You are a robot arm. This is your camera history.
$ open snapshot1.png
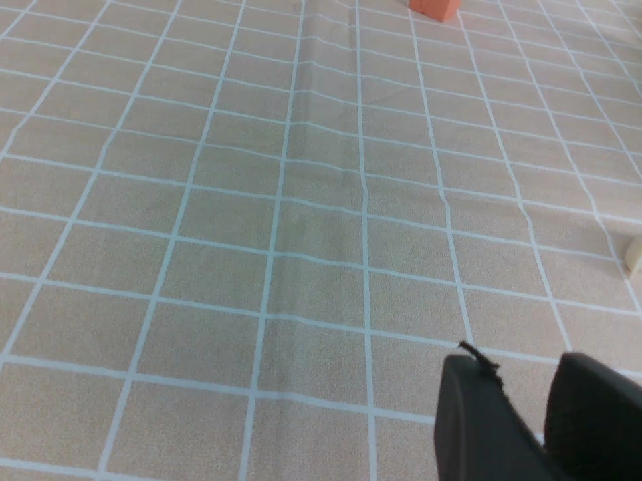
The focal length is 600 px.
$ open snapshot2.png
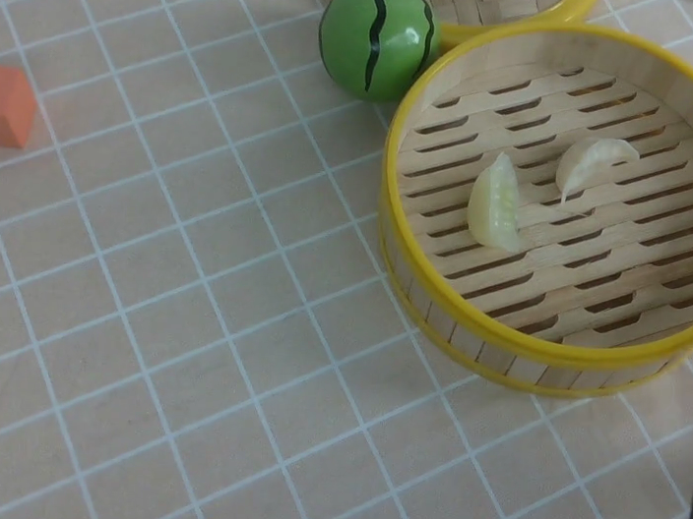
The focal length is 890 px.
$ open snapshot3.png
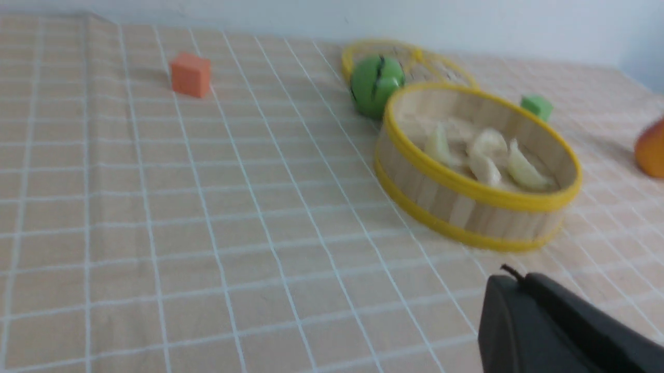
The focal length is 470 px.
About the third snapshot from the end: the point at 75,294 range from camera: 0.25 meters.
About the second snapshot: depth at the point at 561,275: 0.51 meters.
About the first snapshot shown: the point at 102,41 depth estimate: 0.41 meters.
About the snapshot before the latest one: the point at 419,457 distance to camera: 0.50 meters.
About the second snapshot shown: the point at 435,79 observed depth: 0.53 meters.
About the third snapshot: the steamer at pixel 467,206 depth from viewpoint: 0.46 meters.
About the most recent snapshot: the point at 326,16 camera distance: 0.78 meters.
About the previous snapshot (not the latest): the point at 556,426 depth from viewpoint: 0.51 meters.
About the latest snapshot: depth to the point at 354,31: 0.82 meters.
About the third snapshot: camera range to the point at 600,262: 0.51 meters.
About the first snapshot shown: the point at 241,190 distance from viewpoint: 0.33 meters.
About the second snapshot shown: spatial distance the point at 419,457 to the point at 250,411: 0.10 meters.
